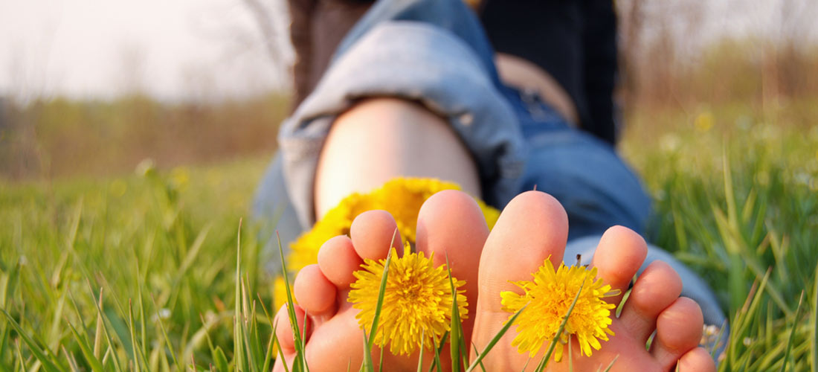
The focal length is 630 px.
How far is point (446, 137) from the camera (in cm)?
43.5
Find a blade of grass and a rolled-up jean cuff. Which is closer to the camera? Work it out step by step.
Blade of grass: at (382, 291), depth ~ 24.6 cm
Rolled-up jean cuff: at (408, 79), depth ~ 41.8 cm
Depths: 24.6 < 41.8
Closer: blade of grass
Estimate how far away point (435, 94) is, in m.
0.417
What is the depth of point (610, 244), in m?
0.262
